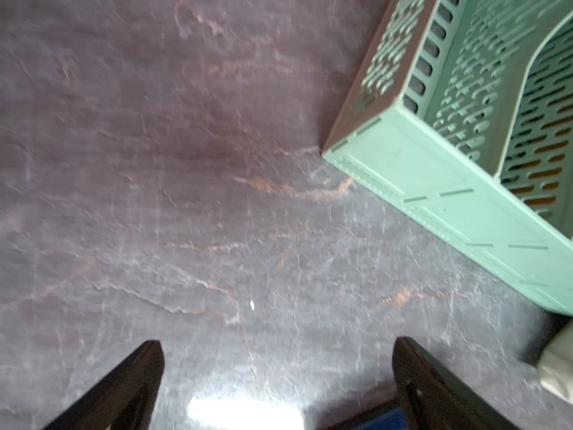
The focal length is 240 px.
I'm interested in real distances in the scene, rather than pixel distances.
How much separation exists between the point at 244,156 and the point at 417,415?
17.5cm

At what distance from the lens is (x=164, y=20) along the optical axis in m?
0.18

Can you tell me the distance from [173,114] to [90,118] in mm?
55

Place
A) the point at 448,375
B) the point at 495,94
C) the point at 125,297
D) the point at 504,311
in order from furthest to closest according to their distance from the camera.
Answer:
the point at 504,311 → the point at 495,94 → the point at 125,297 → the point at 448,375

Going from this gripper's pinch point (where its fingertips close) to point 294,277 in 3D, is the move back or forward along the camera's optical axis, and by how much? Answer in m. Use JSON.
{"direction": "forward", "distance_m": 0.107}

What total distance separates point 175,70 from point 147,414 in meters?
0.20

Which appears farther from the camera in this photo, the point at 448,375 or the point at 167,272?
the point at 167,272

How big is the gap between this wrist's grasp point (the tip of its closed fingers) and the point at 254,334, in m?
0.10

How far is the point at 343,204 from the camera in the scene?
8.68 inches

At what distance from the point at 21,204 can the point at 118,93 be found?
0.09 meters

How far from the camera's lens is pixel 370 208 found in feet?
0.75

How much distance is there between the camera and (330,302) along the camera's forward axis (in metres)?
0.21

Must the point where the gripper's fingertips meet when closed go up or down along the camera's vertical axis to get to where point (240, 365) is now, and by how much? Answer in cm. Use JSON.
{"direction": "down", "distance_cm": 5.8}

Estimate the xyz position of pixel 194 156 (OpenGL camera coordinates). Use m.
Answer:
(-0.071, 0.043, -0.183)

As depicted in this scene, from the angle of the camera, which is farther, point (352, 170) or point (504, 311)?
point (504, 311)

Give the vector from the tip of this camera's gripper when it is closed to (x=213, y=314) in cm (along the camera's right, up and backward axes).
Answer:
(-5.2, -2.0, -8.5)

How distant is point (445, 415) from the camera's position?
0.228 feet

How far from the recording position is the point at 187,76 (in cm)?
18.6

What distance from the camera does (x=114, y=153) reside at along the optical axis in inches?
6.57

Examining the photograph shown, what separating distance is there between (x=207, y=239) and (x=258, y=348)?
0.292 ft

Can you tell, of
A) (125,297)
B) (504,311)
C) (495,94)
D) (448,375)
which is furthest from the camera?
(504,311)

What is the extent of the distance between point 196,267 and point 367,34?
0.26 metres

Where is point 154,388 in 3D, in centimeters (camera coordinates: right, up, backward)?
(-4.9, -6.0, -8.8)

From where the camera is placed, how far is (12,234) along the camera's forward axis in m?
0.15

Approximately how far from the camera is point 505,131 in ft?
0.53

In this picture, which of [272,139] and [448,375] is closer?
[448,375]

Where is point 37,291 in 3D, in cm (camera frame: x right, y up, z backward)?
(-16.0, -4.6, -14.9)
